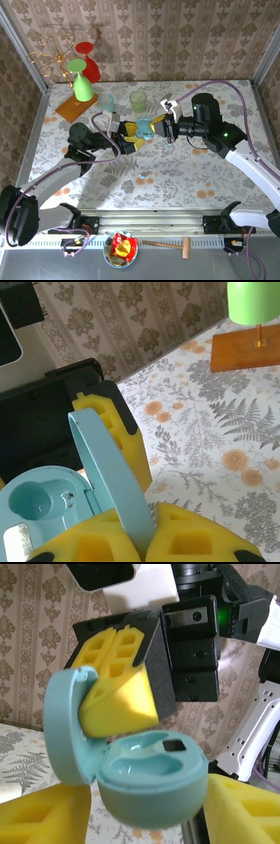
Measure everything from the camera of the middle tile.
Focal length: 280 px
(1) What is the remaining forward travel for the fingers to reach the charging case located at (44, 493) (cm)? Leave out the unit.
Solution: 1.9
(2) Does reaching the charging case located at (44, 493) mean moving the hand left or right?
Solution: left
